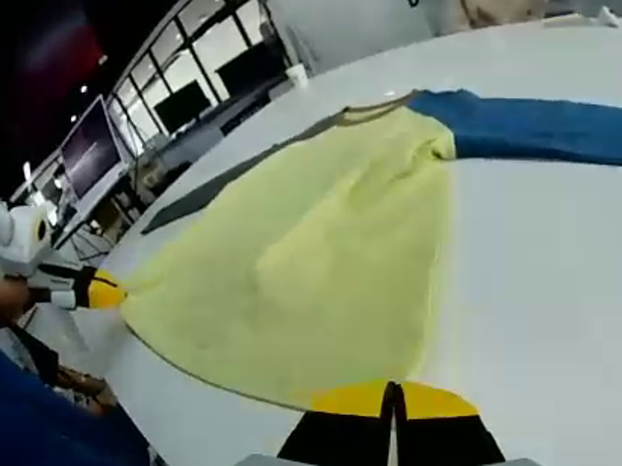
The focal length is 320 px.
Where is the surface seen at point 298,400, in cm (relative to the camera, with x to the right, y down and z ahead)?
(-0.9, 7.7, 13.6)

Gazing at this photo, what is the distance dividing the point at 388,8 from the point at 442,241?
8.984 feet

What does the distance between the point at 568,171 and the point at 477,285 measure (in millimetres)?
158

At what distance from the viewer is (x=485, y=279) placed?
0.501 ft

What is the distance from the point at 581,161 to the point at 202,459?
352 millimetres

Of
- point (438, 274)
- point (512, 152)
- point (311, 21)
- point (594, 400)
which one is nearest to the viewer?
point (594, 400)

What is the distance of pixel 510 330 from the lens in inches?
4.83

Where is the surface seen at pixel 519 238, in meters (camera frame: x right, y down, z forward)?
(0.125, 0.003, 0.164)

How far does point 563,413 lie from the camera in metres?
0.081

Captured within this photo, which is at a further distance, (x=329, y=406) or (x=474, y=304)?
(x=474, y=304)

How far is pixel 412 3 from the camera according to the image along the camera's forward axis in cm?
203.2

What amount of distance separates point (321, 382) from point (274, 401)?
0.026 meters

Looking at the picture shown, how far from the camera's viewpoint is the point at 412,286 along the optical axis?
16.8cm

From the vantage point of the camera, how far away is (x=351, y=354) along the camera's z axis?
0.491 ft

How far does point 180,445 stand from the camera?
132mm

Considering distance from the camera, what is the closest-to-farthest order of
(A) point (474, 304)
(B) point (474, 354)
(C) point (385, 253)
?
(B) point (474, 354)
(A) point (474, 304)
(C) point (385, 253)

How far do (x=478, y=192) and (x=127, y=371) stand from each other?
0.295 m

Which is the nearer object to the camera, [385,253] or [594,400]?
[594,400]

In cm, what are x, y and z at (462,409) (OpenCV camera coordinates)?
(4.0, 5.1, 7.3)

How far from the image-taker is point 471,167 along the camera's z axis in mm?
253

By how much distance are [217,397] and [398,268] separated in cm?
12.8

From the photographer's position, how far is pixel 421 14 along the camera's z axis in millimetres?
2060

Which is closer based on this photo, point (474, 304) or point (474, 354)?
point (474, 354)
